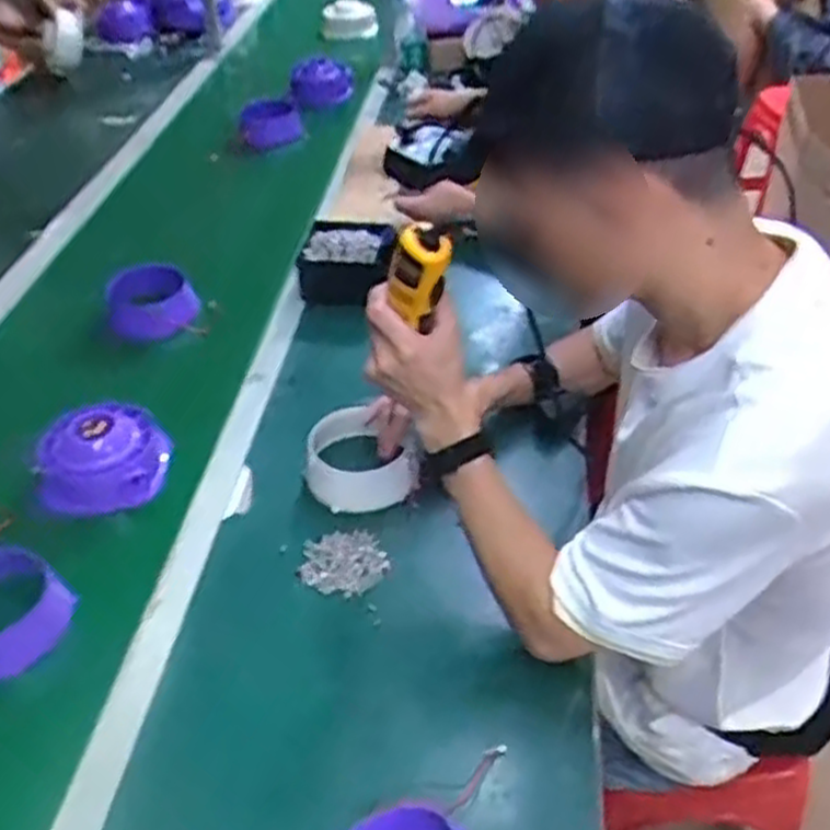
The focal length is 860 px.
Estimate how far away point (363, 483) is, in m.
0.950
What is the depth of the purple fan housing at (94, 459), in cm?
98.5
